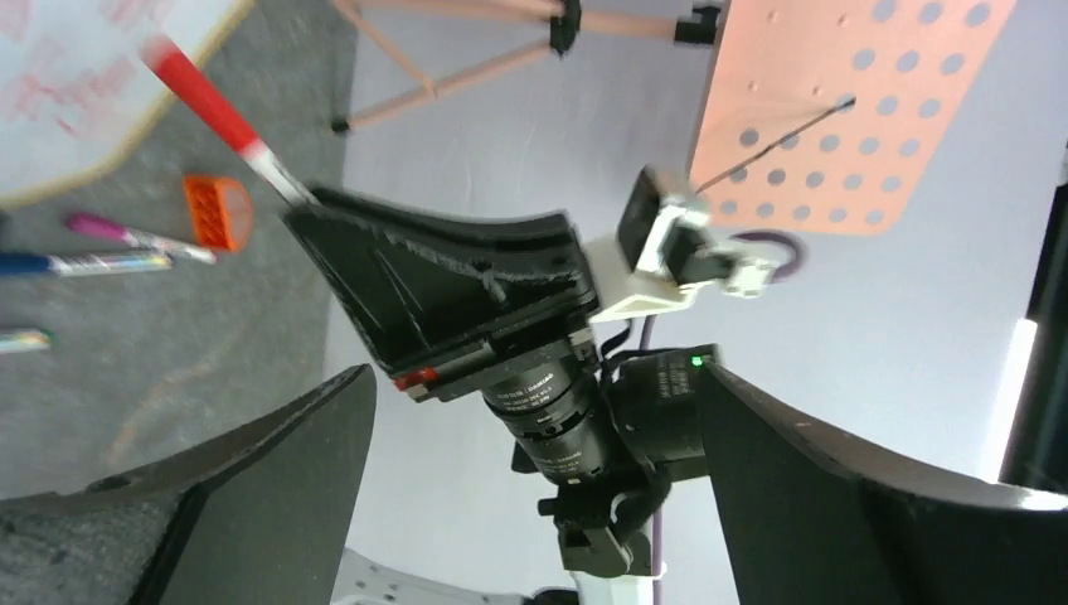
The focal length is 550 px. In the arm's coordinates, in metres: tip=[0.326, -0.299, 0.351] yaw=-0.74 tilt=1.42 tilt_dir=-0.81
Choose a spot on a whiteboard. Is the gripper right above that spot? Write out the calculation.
Whiteboard: pixel (83, 100)
Spot straight below the gripper: left of the picture
Gap right in the picture ≈ 0.133 m
Gap up in the picture ≈ -0.027 m
Picture right, in the arm's axes = (cos(yaw), sin(yaw)) = (cos(-0.74), sin(-0.74)) = (0.738, -0.674)
Picture up, in the arm's axes = (-sin(yaw), cos(yaw)) = (0.674, 0.738)
Move = gap right × picture right + gap up × picture up = 0.133 × (0.738, -0.674) + (-0.027) × (0.674, 0.738) = (0.080, -0.110) m
Goal = tip + move = (0.326, -0.299) + (0.080, -0.110) = (0.406, -0.409) m
Length of the move = √(0.080² + (-0.110)²) = 0.136 m
Lined up (within 0.02 m)? 0.136 ≥ 0.02, so no
